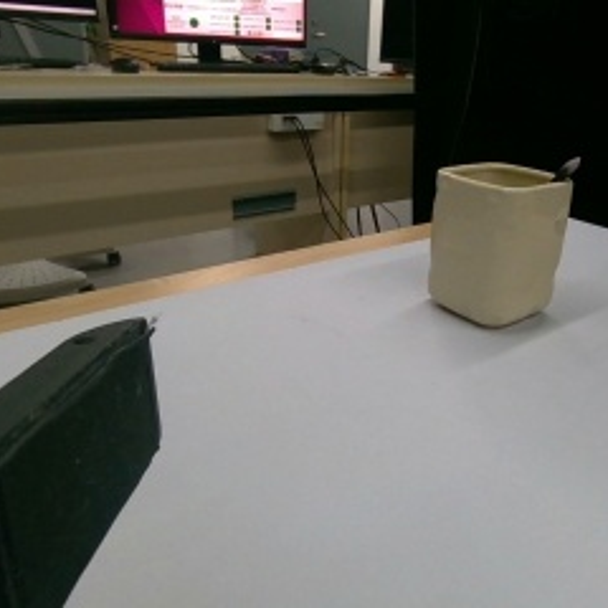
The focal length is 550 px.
**Question:** Give the depth of the cup relative to the camera. Roughly is fine.
**Answer:** 15 inches

**Question:** What's the actual width across the cup? Roughly is fine.
**Answer:** 4 inches

